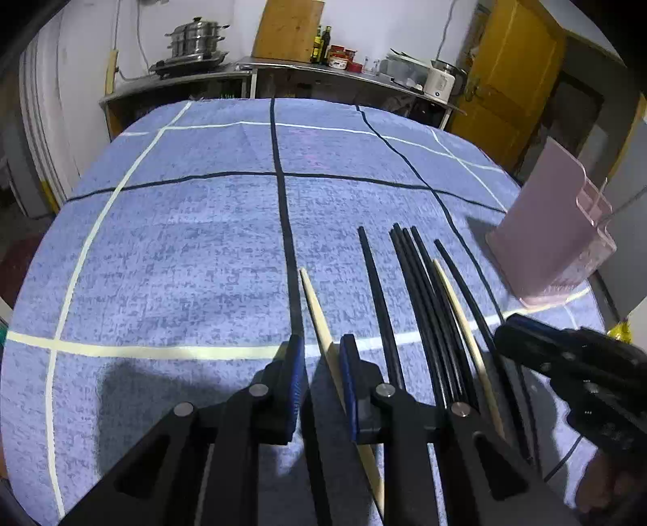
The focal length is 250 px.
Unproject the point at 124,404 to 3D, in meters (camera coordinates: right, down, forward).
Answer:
(-0.099, 0.064, 0.084)

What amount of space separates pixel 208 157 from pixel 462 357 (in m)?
0.284

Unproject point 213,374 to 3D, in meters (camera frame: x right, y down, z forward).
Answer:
(-0.052, 0.048, 0.108)

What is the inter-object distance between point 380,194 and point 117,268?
228 millimetres

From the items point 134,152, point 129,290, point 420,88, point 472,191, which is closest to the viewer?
point 129,290

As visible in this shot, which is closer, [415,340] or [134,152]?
[415,340]

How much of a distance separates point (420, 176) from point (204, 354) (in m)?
0.285

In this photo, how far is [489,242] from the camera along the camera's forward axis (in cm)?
22.1

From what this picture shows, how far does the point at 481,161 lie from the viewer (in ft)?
1.339

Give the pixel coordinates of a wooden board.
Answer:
(287, 28)

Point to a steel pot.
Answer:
(198, 36)

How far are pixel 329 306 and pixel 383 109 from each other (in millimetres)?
1565

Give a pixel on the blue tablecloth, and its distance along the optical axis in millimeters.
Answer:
(182, 242), 149 millimeters

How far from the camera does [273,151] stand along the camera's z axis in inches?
9.48

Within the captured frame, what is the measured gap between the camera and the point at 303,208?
0.624ft

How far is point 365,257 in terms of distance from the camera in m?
0.172

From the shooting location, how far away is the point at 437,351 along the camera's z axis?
0.138 metres

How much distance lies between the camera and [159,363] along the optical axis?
0.339ft

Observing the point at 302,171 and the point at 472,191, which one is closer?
the point at 302,171

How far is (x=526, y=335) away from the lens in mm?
96
